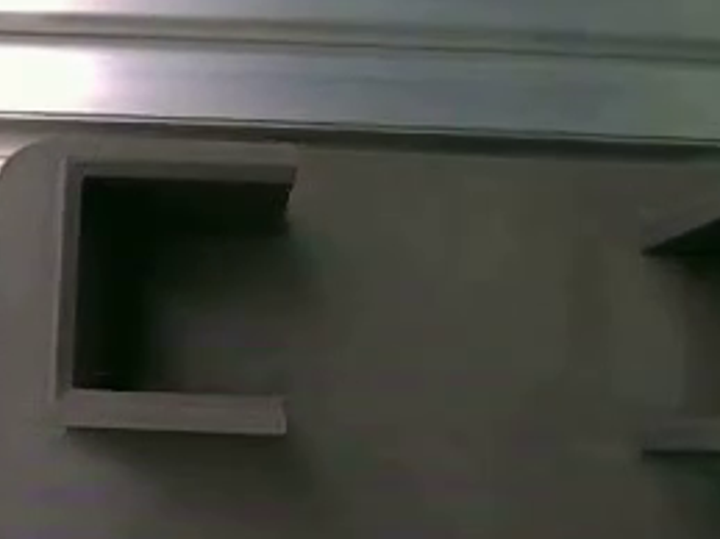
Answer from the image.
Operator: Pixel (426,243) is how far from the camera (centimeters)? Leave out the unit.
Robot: 18.9
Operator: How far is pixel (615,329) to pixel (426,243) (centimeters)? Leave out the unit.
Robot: 3.4
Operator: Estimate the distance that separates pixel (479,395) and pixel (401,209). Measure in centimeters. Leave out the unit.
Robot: 3.3
